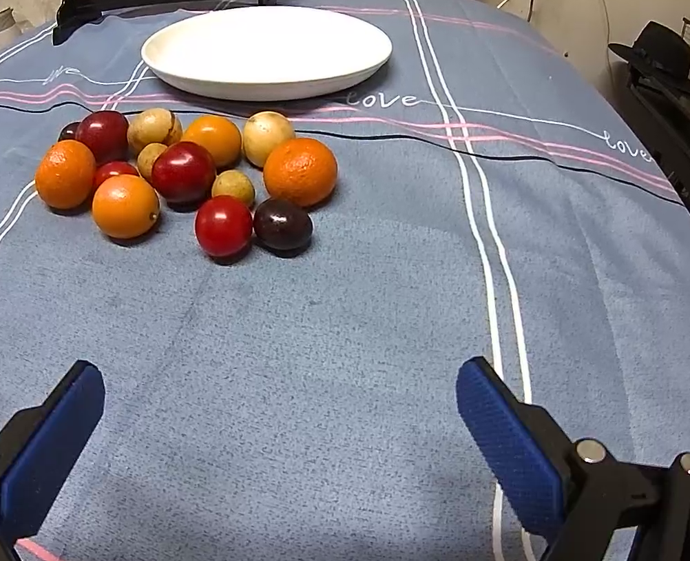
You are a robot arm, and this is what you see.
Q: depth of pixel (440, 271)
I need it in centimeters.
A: 22.2 centimeters
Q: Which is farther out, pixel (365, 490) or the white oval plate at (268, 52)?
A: The white oval plate at (268, 52)
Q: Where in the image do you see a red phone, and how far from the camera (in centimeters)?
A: Red phone not found
